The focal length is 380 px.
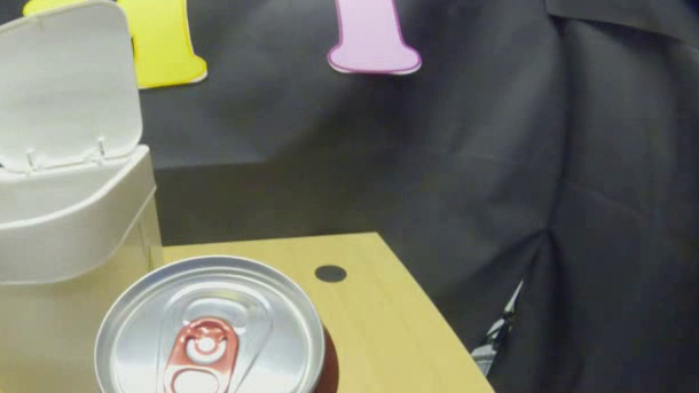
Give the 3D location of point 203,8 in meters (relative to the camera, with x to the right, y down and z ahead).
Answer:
(-0.201, -0.378, 0.533)

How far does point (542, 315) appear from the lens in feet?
2.759

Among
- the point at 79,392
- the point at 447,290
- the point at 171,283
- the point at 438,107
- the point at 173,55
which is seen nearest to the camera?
the point at 171,283

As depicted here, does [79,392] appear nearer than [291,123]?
Yes

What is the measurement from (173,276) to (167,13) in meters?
0.617

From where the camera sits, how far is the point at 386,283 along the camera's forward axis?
1.891 feet

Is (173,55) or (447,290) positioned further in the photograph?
(447,290)

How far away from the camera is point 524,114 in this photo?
2.378ft

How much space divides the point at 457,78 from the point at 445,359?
1.788 ft

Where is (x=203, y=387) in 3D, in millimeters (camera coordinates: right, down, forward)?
(-34, 53, 76)

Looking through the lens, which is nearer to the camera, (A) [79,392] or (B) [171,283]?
(B) [171,283]

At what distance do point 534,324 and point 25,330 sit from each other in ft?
3.402

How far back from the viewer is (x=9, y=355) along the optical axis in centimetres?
16.6

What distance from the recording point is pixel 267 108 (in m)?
0.613

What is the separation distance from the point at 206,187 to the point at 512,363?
0.955m

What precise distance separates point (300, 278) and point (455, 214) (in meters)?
0.386

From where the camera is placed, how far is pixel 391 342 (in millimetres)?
441

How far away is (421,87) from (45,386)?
724mm

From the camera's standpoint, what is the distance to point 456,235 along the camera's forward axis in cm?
80.4

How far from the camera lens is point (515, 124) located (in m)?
0.730

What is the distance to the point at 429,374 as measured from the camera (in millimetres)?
389

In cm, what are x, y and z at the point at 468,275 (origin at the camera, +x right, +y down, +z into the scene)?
(29.0, 19.0, 85.4)

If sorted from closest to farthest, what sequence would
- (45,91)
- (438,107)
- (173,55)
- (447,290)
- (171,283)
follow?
(171,283) < (45,91) < (173,55) < (438,107) < (447,290)
